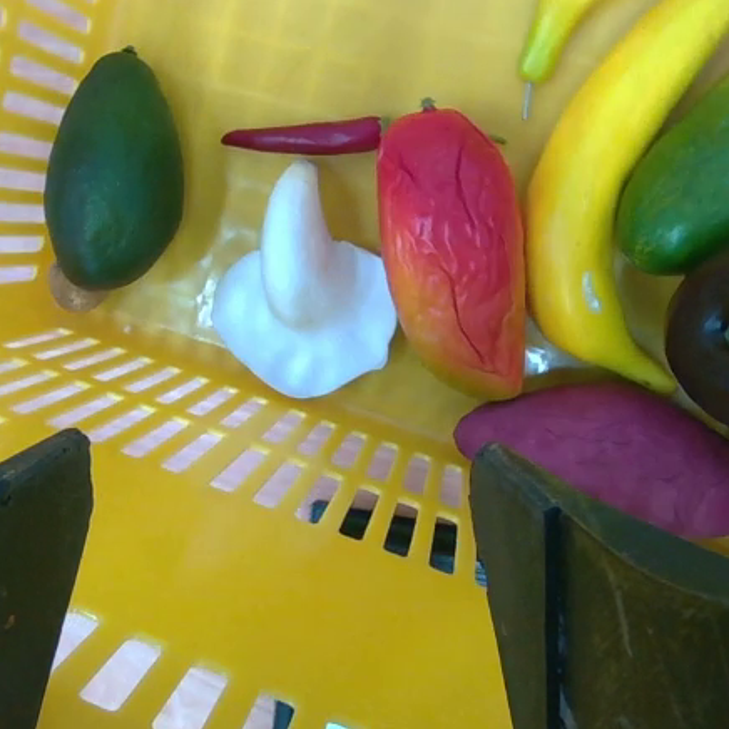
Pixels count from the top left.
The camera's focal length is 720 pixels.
> If this image were projected onto a thin screen and watched from behind the screen, would the red-orange fruit located at (453,243) appear to the right or left of the yellow banana?
Right.
> To drag a cursor across this photo from the green avocado to the red-orange fruit located at (453,243), which way would you move the mouse, right or left?
Right.
> In a horizontally mirrored copy of this shot, the yellow banana sits on which side of the green avocado, right or left?
Left.
